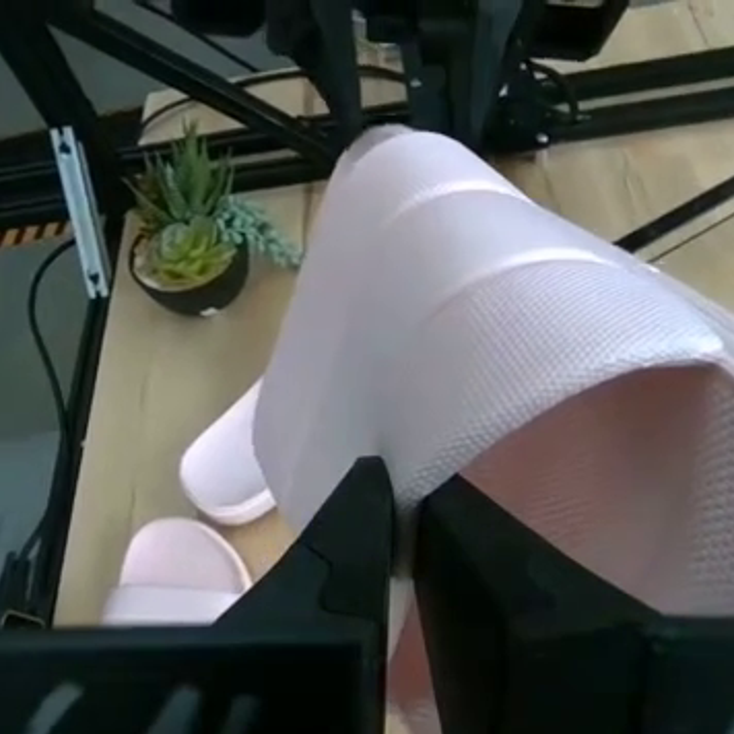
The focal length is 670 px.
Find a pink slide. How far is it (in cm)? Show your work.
Pixel: (186, 578)
Endpoints: (121, 573), (246, 569)
Apparent span = √((246 - 121)² + (573 - 569)²) = 125 px
Physical span ≈ 8.7 cm
Depth = focal length × physical span / apparent span = 670 × 8.7 / 125 = 46.6 cm
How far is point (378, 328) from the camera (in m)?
0.12
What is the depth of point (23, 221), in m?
0.70
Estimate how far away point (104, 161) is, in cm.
63.0
